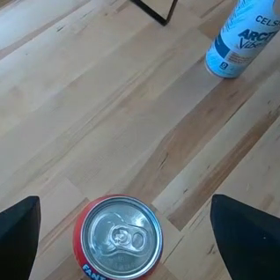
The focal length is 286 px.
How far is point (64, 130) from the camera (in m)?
0.345
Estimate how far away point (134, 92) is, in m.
0.372
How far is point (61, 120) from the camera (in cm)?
35.0
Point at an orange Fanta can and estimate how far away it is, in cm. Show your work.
Location: (117, 239)
Edge pixels: (73, 240), (163, 240)
Apparent size = 163 - 73 = 90 px
Actual size ~ 6.0 cm
Distance from the camera = focal length * actual size / apparent size = 286 * 6.0 / 90 = 19.1 cm
